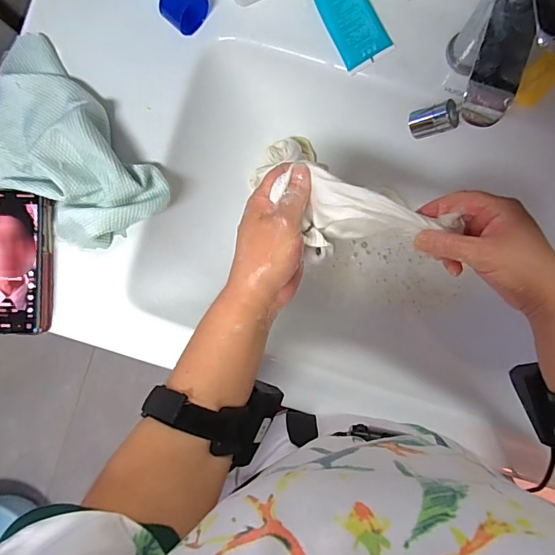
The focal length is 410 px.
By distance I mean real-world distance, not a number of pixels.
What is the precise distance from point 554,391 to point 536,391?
33 millimetres

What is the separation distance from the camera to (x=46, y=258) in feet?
1.568

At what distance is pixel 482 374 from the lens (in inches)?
20.65

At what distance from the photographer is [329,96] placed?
54.0cm

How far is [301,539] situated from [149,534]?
14.4 centimetres

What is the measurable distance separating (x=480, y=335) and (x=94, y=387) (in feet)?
4.029

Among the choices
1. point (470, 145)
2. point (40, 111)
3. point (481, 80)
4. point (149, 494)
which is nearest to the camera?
point (149, 494)

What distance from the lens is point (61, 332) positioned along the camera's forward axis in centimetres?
48.6

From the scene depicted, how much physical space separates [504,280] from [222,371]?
0.236 m

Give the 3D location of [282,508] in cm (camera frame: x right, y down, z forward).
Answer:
(0.3, 10.2, 18.2)

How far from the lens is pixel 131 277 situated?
0.489 meters

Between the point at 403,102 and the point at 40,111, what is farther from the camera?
the point at 403,102

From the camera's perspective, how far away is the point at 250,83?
0.524 metres

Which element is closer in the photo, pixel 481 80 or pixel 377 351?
pixel 481 80

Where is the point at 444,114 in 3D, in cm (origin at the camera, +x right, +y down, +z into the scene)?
(15.6, -15.1, 36.6)

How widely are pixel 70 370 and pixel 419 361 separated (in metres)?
1.200

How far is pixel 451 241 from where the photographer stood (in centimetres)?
33.3

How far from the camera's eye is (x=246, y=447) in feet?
1.187

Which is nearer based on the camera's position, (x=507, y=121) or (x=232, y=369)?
(x=232, y=369)

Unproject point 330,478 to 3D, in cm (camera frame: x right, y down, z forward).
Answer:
(2.7, 9.9, 20.2)

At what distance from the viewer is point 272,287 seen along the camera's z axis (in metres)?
0.326

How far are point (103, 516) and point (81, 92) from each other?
427mm

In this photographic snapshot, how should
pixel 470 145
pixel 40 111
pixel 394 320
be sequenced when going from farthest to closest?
pixel 394 320 > pixel 470 145 > pixel 40 111
